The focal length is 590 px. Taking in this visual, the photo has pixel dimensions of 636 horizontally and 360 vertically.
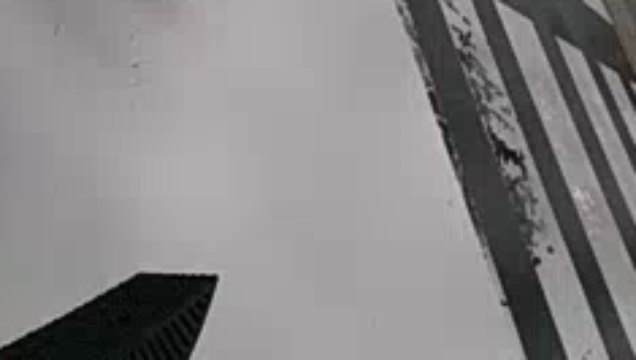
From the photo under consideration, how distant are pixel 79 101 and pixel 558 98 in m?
3.559

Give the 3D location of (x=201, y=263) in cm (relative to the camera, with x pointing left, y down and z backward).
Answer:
(7.4, 5.4, -41.3)

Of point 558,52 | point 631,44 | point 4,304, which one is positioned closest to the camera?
point 4,304

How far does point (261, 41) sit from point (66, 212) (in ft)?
0.810

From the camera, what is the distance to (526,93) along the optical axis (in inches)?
123.32

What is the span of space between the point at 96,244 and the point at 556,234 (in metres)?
2.615

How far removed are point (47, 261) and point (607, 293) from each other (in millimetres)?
2976

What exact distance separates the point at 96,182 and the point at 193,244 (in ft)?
0.239

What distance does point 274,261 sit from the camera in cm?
45.7

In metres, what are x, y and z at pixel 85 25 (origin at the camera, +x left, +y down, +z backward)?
(0.157, -0.107, -0.428)

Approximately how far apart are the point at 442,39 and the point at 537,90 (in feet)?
3.115

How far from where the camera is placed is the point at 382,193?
58.0cm

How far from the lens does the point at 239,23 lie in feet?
1.767

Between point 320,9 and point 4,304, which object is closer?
point 4,304

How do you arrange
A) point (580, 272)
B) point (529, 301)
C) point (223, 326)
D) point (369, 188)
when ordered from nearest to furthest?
point (223, 326) → point (369, 188) → point (529, 301) → point (580, 272)

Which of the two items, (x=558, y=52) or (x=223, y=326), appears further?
(x=558, y=52)

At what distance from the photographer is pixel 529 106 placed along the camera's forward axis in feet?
10.094

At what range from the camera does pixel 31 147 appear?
37.0 cm

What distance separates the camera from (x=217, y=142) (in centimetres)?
46.4

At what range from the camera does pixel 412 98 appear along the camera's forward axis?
27.18 inches

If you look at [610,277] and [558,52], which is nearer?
[610,277]

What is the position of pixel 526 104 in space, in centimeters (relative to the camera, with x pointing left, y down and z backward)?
(-113.7, -41.2, -306.8)

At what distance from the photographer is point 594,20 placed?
5.331 m
